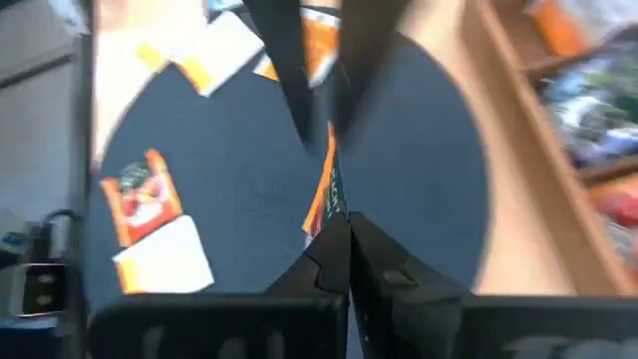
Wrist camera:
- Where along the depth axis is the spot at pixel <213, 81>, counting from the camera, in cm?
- It's 33.6 cm away.
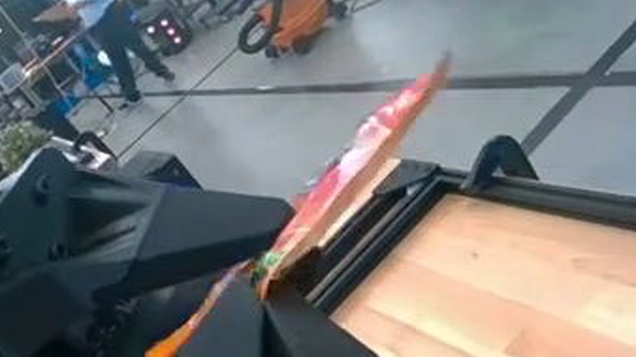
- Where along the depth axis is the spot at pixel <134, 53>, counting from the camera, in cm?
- It's 496.1 cm away.
